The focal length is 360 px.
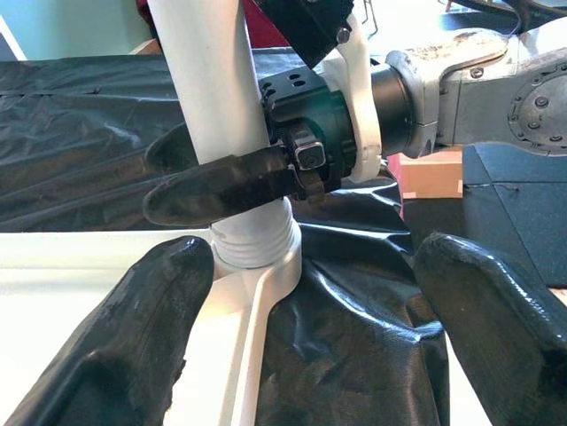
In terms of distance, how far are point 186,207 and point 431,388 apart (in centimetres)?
14.8

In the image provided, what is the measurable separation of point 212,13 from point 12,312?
21.1 centimetres

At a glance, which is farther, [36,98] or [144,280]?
[36,98]

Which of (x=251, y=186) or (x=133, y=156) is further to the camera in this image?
(x=133, y=156)

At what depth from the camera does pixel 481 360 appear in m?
0.073

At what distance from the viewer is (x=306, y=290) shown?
0.721ft

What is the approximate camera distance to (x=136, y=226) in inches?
11.47

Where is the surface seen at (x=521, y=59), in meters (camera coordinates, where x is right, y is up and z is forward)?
(0.103, 0.068, 0.157)

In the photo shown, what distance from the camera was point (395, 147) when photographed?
0.185 m

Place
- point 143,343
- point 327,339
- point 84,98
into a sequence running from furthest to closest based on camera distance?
point 84,98 → point 327,339 → point 143,343

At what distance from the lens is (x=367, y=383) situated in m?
0.178

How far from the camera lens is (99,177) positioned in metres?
0.362

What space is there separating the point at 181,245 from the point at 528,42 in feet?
0.581

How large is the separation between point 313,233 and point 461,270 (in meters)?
0.177

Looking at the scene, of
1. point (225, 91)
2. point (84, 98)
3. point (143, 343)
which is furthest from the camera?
point (84, 98)

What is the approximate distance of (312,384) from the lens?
7.04 inches

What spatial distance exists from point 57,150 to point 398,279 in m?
0.420

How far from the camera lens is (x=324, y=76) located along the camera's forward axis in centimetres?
16.5

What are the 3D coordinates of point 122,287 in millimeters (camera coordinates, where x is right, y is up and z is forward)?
(-33, -15, 70)

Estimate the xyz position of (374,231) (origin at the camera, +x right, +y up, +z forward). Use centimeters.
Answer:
(6.1, -1.3, 25.5)

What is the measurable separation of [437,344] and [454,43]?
0.154m

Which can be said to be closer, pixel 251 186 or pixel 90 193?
pixel 251 186

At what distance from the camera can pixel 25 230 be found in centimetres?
30.6
